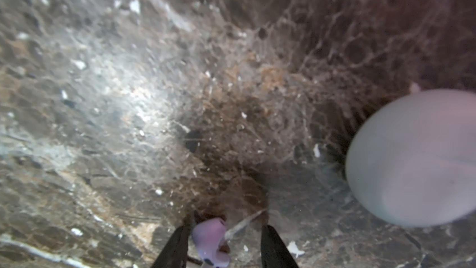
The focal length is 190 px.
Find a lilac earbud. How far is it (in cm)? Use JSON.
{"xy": [209, 232], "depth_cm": 9.2}
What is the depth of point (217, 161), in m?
0.08
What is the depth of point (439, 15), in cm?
6.2
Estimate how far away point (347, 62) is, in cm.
6.7
